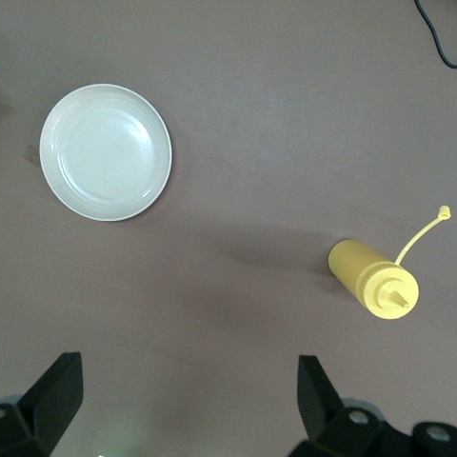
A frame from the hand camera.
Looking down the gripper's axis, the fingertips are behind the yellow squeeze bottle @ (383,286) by 0.235 m.
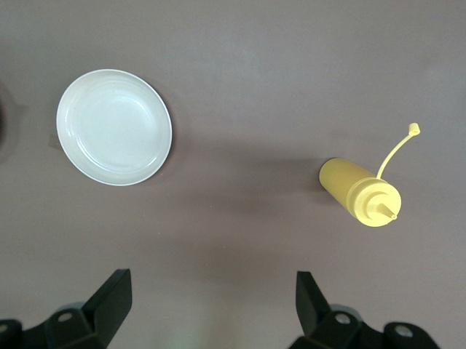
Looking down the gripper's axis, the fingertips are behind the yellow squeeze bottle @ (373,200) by 0.190 m.
